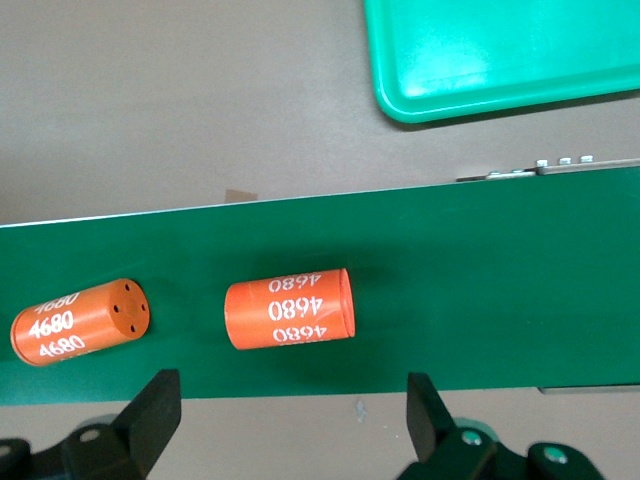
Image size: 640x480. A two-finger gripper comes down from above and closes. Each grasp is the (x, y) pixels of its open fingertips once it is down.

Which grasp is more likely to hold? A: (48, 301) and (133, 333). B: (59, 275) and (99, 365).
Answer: B

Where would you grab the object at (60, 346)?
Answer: [[75, 276], [106, 357]]

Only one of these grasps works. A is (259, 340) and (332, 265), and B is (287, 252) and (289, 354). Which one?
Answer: B

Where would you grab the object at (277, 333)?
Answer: [[284, 256], [302, 347]]

